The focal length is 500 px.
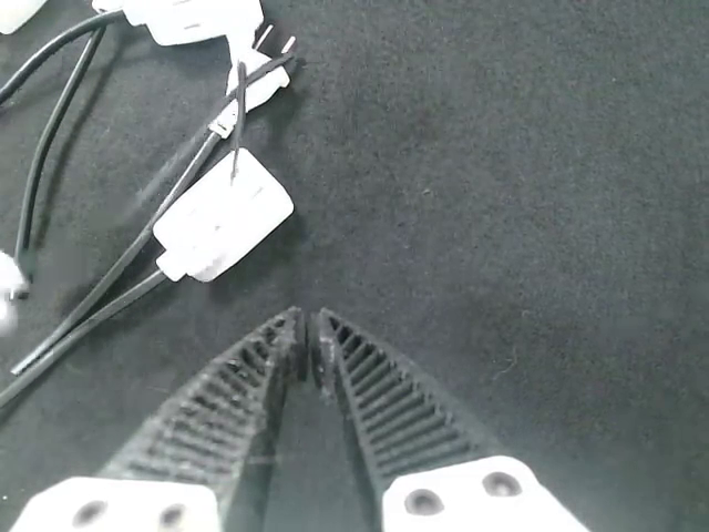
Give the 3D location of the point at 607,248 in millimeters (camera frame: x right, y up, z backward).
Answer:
(102, 4, -198)

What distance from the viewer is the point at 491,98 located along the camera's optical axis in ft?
0.708

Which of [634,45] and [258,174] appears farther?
[634,45]

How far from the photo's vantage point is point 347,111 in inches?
8.58

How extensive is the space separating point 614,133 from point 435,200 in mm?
79

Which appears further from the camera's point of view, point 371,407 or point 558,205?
point 558,205

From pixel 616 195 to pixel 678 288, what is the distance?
0.042 metres

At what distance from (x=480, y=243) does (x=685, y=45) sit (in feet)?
0.416

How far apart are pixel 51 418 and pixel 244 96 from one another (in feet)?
0.490

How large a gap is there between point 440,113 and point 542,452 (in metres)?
0.140

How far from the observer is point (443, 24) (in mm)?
225

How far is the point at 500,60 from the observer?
0.720 feet

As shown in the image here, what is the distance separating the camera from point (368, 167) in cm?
21.2

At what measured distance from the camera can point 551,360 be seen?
0.624 feet

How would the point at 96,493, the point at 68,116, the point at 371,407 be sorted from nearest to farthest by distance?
the point at 96,493, the point at 371,407, the point at 68,116

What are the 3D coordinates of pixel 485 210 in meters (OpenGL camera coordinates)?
(0.056, 0.020, -0.205)

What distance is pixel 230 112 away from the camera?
21.5cm

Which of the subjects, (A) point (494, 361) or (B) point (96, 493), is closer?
(B) point (96, 493)

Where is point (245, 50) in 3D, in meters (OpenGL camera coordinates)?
(-0.043, 0.088, -0.215)

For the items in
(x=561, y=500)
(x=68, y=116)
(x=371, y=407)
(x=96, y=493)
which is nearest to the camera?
(x=96, y=493)

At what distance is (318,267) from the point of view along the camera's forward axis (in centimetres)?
20.3

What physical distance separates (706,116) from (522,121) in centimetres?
7.5

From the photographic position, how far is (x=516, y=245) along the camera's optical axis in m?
0.201
